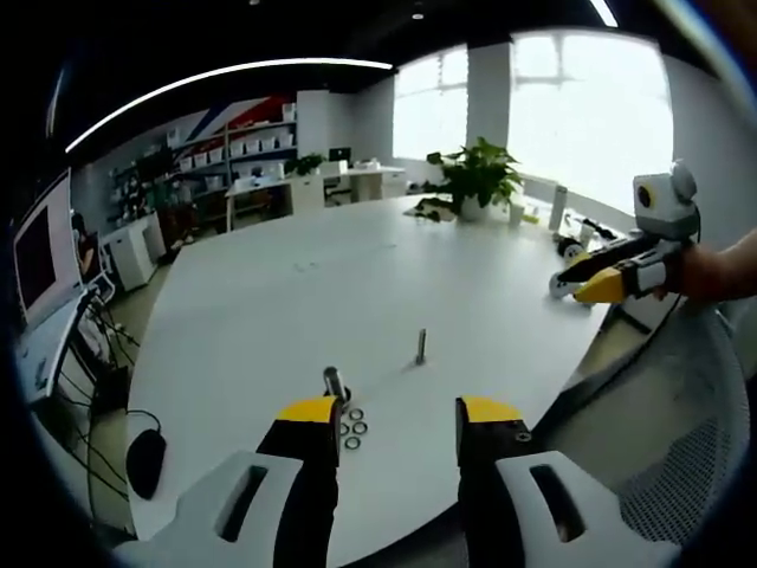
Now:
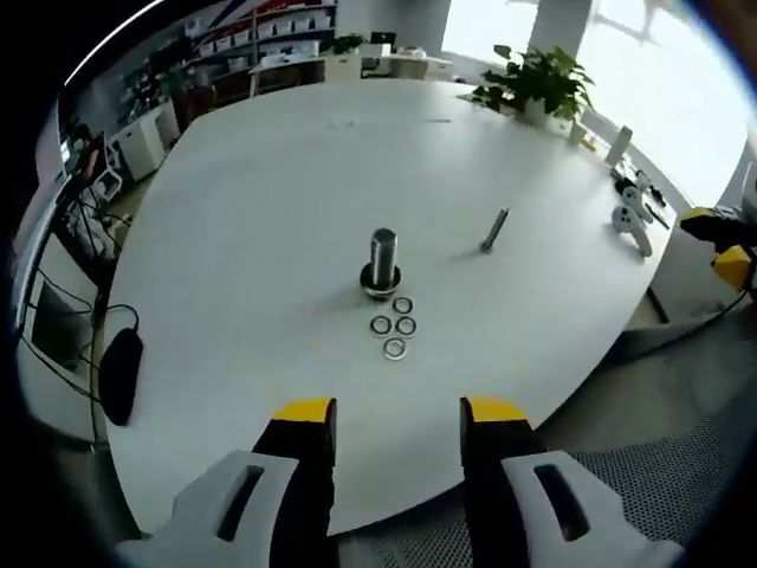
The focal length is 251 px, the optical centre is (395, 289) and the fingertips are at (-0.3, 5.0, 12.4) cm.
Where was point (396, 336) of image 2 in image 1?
[353, 435]
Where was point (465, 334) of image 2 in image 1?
[406, 428]
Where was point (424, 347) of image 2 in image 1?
[374, 441]
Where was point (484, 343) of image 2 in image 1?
[422, 432]
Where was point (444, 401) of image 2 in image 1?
[394, 477]
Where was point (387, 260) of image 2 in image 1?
[337, 387]
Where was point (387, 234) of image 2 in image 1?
[332, 370]
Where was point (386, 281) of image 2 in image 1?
[341, 398]
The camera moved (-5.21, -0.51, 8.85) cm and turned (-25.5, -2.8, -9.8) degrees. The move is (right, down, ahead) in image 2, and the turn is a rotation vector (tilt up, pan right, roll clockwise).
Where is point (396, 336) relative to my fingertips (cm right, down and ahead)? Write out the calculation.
In image 1: (353, 435)
Lens distortion: too large to triangulate
Depth ≈ 20.9 cm
Right of the camera = (x − centre x) × depth / focal length = (396 − 395) × 20.9 / 251 = 0.1 cm
Down from the camera = (y − centre y) × depth / focal length = (336 − 289) × 20.9 / 251 = 3.9 cm
From the fingertips = (right, down, depth) − fingertips = (0.1, 3.9, 20.9) − (-0.3, 5.0, 12.4) = (0.4, -1.1, 8.5) cm
Between the fingers? no
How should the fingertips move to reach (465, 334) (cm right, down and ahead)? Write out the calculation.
In image 1: (406, 428)
Lens distortion: too large to triangulate
Depth ≈ 21.6 cm
Right of the camera ≈ 6.3 cm
Down from the camera ≈ 4.0 cm
From the fingertips = (right, down, depth) − fingertips = (6.3, 4.0, 21.6) − (-0.3, 5.0, 12.4) = (6.6, -1.0, 9.2) cm
Between the fingers? no
